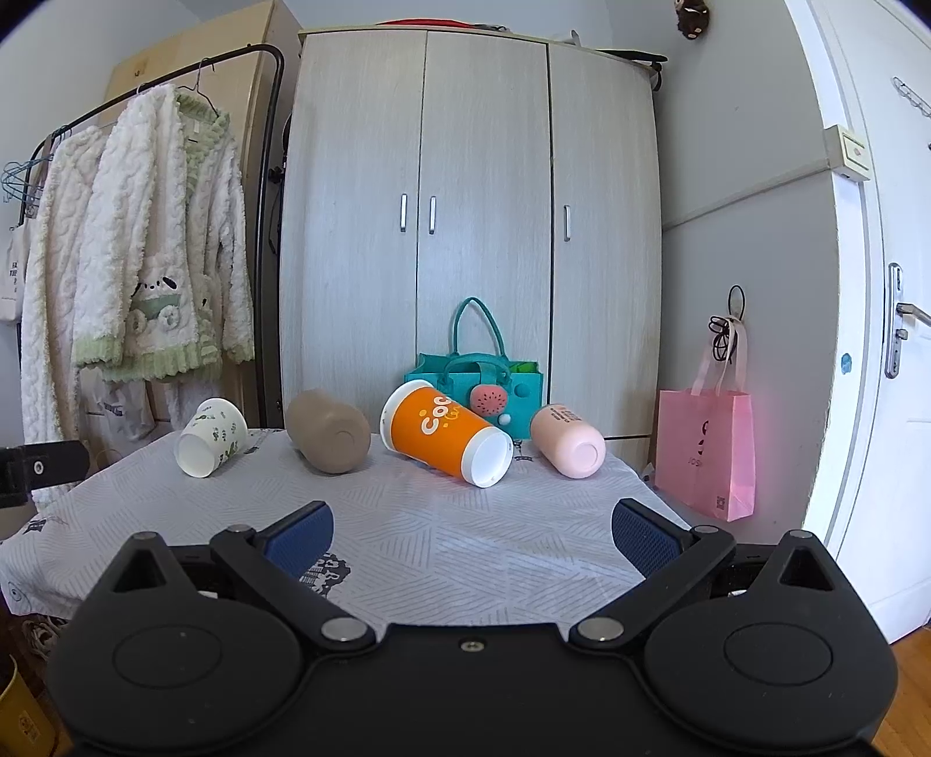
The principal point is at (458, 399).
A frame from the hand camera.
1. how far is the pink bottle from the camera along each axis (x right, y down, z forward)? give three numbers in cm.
(9.6, 3.0, 44.7)
